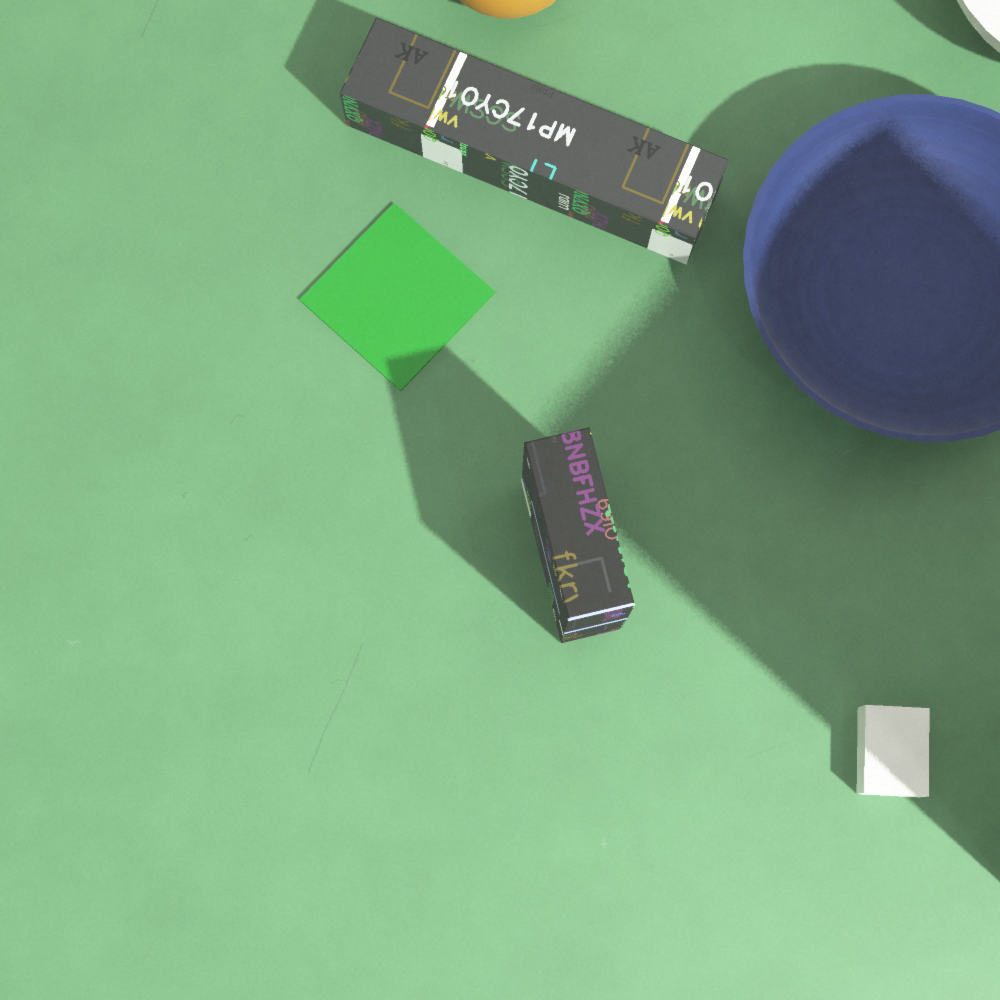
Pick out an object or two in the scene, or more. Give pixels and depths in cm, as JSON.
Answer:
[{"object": "box", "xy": [531, 140], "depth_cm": 81.1}, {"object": "block", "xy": [893, 751], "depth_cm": 77.9}]

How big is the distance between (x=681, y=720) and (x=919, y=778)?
10.8 cm

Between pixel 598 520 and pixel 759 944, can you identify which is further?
pixel 759 944

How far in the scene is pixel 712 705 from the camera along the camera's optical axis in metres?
0.80

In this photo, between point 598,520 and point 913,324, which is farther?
point 913,324

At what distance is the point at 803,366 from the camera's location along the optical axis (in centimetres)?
80.6

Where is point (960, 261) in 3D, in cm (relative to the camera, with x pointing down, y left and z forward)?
(-11.4, -22.0, 83.7)

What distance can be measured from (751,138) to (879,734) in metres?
0.29

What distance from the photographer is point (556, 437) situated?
2.418 feet

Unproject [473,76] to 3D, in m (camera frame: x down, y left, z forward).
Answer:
(-0.198, 0.012, 0.817)

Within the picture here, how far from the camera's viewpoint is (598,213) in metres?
0.82

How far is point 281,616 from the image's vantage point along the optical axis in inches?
31.80

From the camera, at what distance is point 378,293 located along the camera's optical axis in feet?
2.74

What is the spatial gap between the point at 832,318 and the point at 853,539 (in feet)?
0.35

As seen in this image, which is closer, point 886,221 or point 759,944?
point 759,944

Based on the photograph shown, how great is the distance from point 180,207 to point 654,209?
0.752ft

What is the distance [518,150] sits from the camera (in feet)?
2.66

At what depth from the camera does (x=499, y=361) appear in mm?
831
